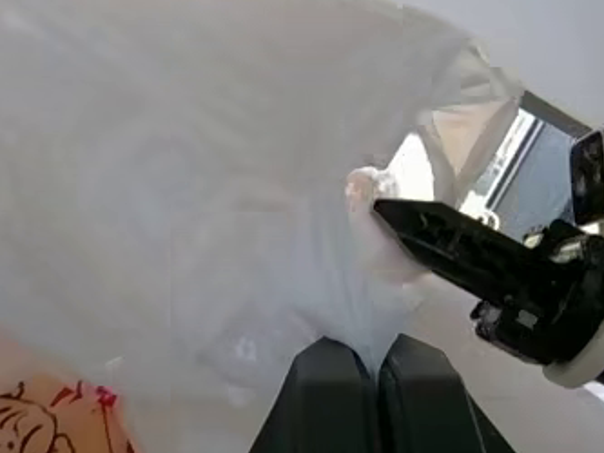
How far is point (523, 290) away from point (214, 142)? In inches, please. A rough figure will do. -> They're about 8in apart.
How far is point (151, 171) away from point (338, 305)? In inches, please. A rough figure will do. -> They're about 2in apart.
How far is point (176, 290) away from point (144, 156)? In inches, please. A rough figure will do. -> They're about 1in apart.
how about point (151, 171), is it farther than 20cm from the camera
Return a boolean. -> false
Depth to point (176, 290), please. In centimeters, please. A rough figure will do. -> About 11cm from the camera.
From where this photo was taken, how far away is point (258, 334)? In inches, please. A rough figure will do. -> The camera is 4in from point (258, 334).
